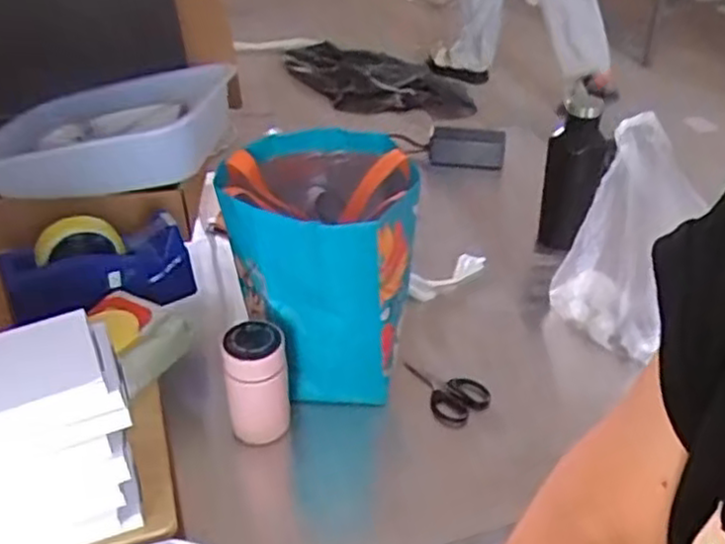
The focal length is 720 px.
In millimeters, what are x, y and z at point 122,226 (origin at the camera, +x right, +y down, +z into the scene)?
(-343, -66, 1033)

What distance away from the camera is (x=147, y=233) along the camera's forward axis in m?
0.876

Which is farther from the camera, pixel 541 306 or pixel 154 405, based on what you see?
pixel 541 306

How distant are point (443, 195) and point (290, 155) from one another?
47.4cm

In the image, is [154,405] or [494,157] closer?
[154,405]

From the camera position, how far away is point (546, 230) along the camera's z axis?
108.6 centimetres

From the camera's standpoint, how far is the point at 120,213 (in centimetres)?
100.4

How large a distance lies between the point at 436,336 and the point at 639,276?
0.869ft

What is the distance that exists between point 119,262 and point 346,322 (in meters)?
0.291

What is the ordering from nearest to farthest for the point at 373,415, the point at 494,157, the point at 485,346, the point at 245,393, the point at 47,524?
the point at 47,524 < the point at 245,393 < the point at 373,415 < the point at 485,346 < the point at 494,157

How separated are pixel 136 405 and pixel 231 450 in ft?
0.399

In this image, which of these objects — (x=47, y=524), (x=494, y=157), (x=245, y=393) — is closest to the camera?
(x=47, y=524)

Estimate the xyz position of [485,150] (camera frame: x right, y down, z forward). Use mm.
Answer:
(224, -221, 1321)

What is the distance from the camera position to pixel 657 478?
32.2 cm

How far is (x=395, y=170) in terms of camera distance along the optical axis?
0.783 m

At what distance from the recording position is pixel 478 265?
104.6 cm

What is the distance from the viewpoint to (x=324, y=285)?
0.724 meters

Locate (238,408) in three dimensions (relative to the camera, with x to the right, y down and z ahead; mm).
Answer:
(-127, 140, 743)

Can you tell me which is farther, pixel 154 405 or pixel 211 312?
pixel 211 312

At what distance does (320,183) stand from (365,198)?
0.363 feet

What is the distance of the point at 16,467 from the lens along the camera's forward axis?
0.546 m

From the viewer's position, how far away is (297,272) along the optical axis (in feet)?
2.369

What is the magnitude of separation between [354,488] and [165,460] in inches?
7.79
